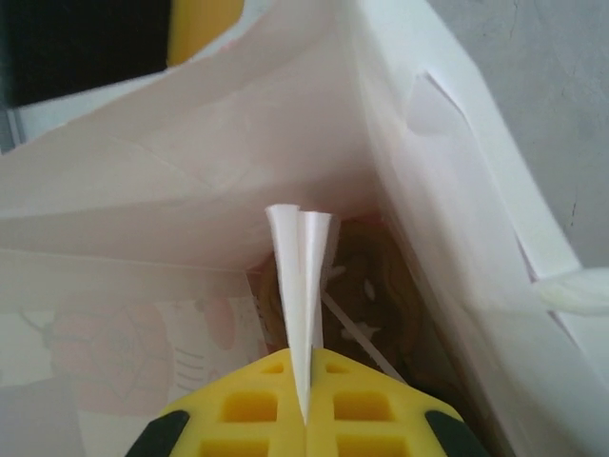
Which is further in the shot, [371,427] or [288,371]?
[288,371]

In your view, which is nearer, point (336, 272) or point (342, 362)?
point (342, 362)

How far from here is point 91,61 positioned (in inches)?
3.09

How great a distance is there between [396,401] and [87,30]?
9.3 centimetres

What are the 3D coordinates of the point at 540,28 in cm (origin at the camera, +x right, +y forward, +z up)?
(19.2, 29.7, 16.2)

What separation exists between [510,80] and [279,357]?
1.025ft

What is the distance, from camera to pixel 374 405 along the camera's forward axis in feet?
0.232

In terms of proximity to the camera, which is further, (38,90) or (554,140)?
(554,140)

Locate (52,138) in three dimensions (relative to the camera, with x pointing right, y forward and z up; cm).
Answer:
(-5.7, 8.5, 2.1)

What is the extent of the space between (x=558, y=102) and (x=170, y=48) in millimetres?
311

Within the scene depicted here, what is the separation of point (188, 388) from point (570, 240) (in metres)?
0.278

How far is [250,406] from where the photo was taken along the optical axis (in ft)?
0.234

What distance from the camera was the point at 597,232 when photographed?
26.9 centimetres

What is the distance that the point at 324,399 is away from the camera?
6.8 cm

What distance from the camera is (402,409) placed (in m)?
0.063

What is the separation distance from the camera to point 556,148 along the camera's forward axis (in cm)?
28.3

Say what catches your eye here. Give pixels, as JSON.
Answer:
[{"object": "thin folded white paper strip", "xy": [303, 256]}]

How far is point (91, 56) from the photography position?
7.8 cm
